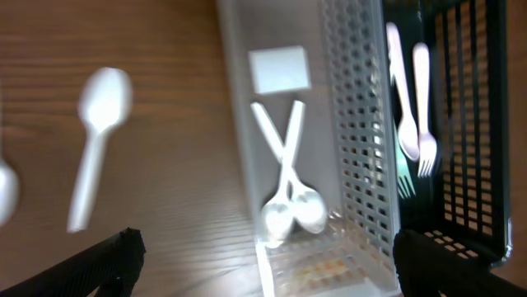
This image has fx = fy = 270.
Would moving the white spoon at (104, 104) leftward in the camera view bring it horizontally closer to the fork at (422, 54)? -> No.
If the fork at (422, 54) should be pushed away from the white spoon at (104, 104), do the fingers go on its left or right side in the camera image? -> Left.
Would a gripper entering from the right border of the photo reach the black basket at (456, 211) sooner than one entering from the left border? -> Yes.
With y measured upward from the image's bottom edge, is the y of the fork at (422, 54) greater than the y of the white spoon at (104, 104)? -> Yes.
